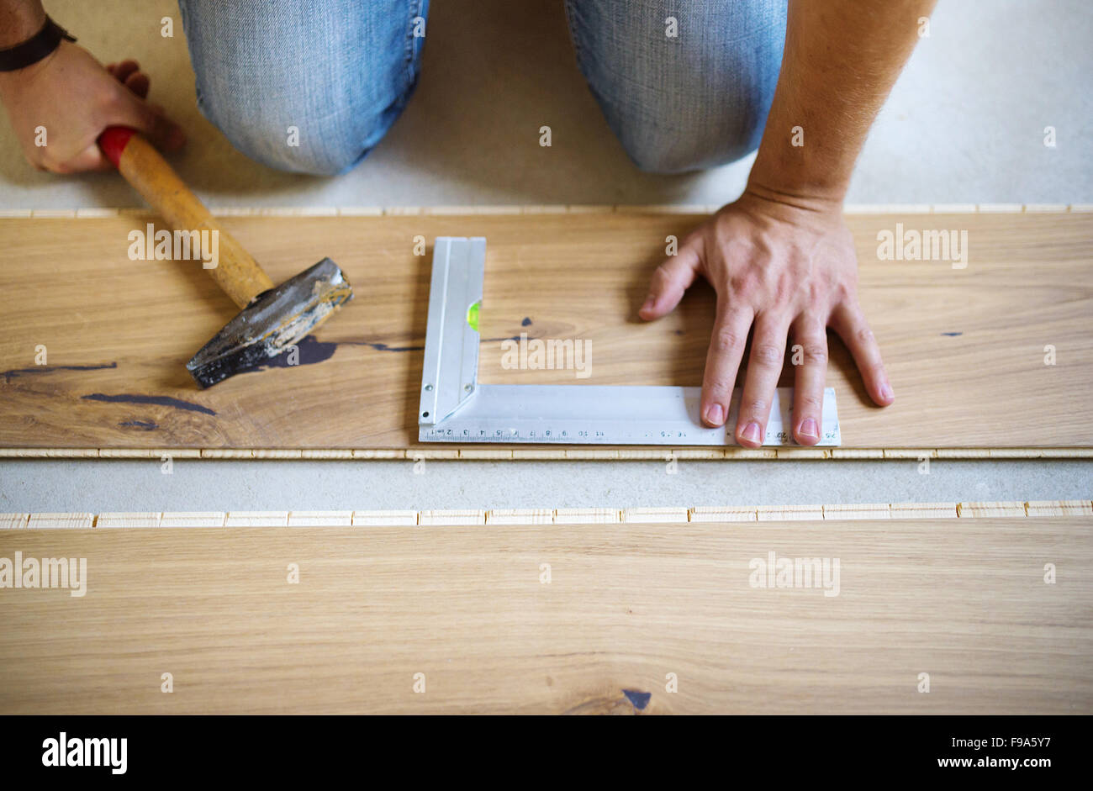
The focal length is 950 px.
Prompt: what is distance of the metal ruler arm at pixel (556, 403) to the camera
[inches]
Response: Looks like 25.0in.

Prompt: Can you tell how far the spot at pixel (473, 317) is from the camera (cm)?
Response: Close to 66.3cm.

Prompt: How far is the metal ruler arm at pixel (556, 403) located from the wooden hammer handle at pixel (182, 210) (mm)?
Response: About 302mm apart.

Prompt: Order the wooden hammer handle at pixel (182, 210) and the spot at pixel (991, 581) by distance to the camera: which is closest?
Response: Should be the spot at pixel (991, 581).

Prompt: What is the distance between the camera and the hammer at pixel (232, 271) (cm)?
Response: Estimated at 65.2cm.

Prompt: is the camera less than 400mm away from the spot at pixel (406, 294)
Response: no

